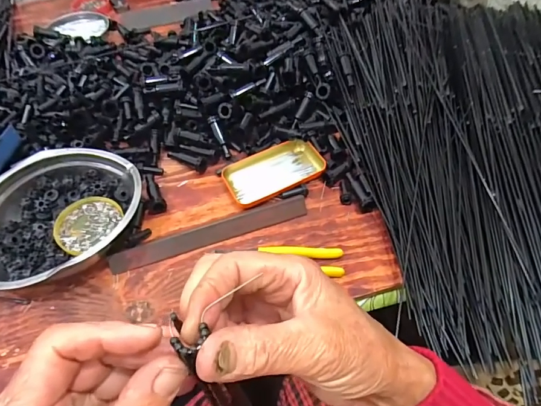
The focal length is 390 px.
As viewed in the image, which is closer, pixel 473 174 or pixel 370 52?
pixel 473 174

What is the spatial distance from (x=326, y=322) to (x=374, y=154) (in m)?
0.41

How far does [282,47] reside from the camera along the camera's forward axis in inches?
26.50

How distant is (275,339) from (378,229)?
0.37m

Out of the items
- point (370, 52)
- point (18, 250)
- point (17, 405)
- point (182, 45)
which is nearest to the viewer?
point (17, 405)

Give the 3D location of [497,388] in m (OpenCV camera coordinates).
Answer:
(0.342, 0.278, 0.582)

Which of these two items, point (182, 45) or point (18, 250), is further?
point (182, 45)

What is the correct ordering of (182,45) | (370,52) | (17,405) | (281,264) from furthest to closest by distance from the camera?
(182,45)
(370,52)
(281,264)
(17,405)

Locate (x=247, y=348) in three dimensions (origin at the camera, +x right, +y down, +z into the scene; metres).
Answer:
(-0.010, 0.065, 0.173)

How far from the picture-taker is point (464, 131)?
0.55 metres

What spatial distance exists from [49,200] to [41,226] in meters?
0.04

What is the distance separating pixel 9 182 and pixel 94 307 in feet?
0.69

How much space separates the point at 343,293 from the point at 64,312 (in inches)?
15.59

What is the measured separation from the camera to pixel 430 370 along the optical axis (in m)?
0.22

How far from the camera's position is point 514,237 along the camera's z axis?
1.574 ft

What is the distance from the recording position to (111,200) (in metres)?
0.53

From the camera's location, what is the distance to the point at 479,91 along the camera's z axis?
0.58 meters

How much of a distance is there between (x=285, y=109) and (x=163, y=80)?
0.693 feet

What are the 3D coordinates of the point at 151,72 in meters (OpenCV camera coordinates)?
(-0.208, -0.229, 0.679)

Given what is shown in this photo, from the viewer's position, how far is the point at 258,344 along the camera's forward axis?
0.17 metres

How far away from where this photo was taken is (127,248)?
1.648 ft

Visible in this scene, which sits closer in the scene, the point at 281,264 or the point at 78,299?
the point at 281,264

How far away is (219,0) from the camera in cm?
90.8
